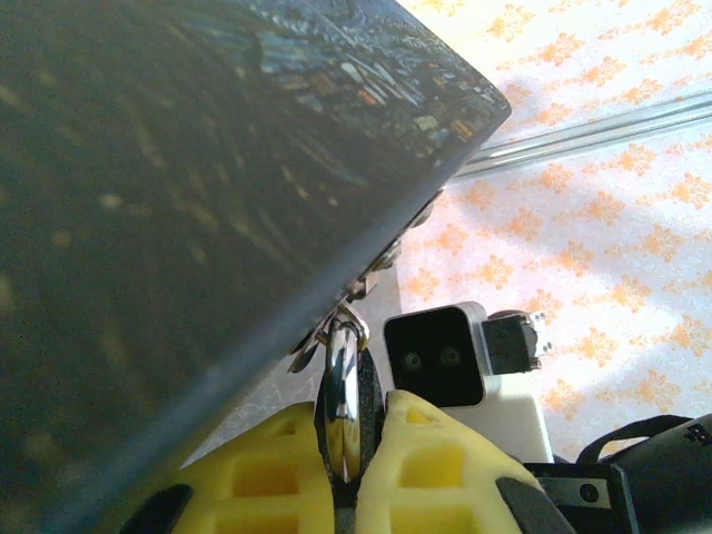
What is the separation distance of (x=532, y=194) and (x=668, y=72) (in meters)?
0.242

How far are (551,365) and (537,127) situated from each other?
383mm

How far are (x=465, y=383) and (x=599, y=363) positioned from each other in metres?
0.581

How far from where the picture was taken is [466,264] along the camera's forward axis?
29.67 inches

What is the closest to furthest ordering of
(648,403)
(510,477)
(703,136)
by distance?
(510,477) → (648,403) → (703,136)

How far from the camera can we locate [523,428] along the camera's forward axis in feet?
0.583

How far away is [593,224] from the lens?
0.699m

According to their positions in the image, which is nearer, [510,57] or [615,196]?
[510,57]

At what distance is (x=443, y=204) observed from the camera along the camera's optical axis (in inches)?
31.26

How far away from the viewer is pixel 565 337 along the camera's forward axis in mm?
674

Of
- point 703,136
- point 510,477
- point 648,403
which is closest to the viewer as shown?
point 510,477

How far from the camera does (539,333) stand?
0.631 feet

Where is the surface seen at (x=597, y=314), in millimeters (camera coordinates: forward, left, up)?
(667, -380, -71)

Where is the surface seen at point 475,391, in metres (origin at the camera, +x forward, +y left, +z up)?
(0.177, -0.051, -0.050)

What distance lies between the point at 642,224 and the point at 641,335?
17.3cm

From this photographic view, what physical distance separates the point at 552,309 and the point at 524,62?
36.8 cm

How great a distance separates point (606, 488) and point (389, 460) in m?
0.124

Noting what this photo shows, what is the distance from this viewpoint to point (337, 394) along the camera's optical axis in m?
0.074

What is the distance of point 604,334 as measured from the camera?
0.657 metres

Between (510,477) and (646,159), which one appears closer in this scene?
(510,477)

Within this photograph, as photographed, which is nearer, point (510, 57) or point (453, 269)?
point (510, 57)

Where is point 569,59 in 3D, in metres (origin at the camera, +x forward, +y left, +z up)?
(0.575, -0.290, 0.277)

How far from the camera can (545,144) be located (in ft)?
2.406
